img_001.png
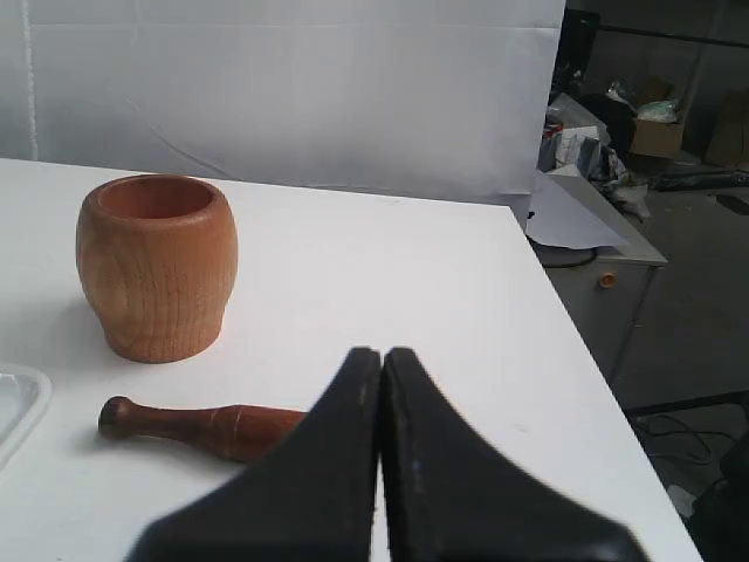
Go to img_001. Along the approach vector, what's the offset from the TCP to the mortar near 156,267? 9.4 in
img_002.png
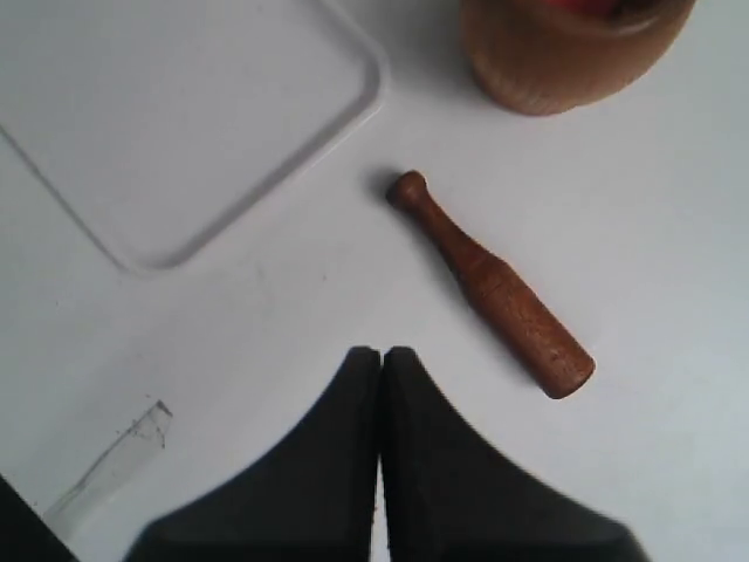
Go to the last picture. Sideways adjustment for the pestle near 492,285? 2.4 in right
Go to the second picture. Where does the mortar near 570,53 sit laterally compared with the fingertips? 3.2 in right
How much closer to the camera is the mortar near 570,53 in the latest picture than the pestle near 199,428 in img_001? 3.7 in
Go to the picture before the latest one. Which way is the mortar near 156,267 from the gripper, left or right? left
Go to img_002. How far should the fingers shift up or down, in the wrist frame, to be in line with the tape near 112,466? 5.9 in down
